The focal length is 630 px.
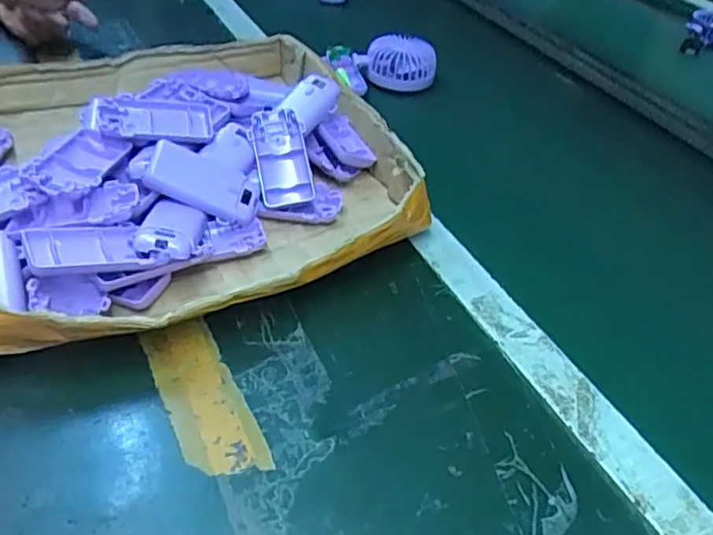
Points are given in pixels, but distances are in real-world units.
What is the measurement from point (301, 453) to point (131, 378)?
0.136m

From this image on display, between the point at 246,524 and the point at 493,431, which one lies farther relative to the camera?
the point at 493,431

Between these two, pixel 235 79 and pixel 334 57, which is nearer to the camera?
pixel 235 79

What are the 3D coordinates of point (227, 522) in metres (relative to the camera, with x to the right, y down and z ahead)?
(-0.075, 0.147, 0.364)

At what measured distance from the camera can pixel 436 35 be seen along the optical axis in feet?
4.083

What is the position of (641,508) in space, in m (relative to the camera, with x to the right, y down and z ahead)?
(0.175, 0.148, 0.387)

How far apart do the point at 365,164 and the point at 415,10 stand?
2.437ft

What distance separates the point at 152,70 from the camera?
0.735 metres

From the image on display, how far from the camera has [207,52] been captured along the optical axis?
29.96 inches

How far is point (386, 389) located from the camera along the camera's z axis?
44.2 cm

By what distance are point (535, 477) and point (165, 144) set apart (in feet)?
1.268

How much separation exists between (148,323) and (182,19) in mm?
691

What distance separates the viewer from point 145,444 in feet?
1.305

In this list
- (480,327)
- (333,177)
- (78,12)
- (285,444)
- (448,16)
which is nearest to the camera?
(285,444)

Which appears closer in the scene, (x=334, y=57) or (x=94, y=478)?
(x=94, y=478)

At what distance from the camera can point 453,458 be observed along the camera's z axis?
40.8 centimetres

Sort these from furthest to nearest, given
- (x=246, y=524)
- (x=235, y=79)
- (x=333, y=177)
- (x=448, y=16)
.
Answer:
(x=448, y=16) → (x=235, y=79) → (x=333, y=177) → (x=246, y=524)

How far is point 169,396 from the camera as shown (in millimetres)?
426

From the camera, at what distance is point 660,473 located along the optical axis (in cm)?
40.3

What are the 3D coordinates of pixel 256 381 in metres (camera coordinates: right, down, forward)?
(-0.070, 0.080, 0.441)

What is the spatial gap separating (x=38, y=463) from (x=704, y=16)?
45.67 inches

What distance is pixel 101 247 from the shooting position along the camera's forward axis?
0.460 m

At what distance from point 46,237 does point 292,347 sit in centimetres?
18.9
